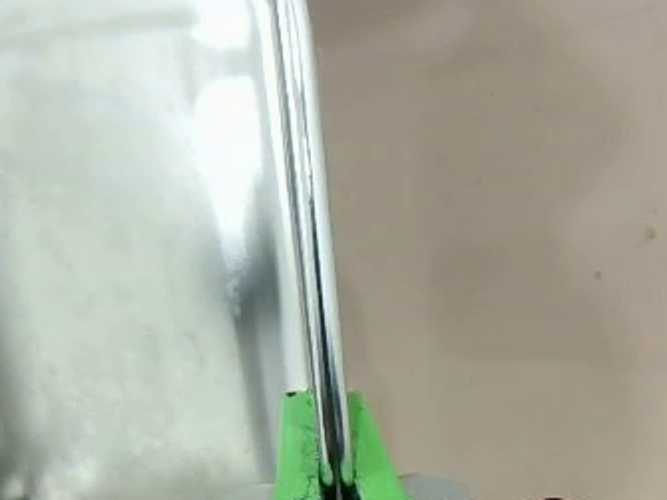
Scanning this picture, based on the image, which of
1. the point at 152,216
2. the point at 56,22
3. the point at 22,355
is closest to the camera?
the point at 56,22

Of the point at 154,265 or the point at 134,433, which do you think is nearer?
the point at 154,265

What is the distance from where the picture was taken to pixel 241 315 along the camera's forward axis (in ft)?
0.899

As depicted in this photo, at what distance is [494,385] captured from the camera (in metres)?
0.301

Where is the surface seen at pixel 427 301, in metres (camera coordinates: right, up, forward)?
(0.038, -0.021, 0.293)

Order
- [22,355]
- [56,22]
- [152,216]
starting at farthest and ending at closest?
1. [22,355]
2. [152,216]
3. [56,22]

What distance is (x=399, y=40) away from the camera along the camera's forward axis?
0.857 feet

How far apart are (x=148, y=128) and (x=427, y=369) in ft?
0.492

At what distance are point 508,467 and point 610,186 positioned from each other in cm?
13.5

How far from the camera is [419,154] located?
27.4 centimetres

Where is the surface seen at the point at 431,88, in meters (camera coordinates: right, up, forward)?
(0.036, 0.061, 0.266)

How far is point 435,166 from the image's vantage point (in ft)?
0.901

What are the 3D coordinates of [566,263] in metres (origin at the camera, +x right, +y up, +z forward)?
(0.094, -0.005, 0.282)

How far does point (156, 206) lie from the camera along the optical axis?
0.262 meters

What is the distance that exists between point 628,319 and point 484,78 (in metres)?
0.117

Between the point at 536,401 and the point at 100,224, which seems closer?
the point at 100,224

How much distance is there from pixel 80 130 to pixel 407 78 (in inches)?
4.80

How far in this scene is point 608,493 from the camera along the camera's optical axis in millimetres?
315

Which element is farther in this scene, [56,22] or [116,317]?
[116,317]

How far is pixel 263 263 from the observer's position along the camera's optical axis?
0.265 metres

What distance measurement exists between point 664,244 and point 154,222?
202mm

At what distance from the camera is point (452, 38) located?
0.259m

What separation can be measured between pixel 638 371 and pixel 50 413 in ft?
0.846
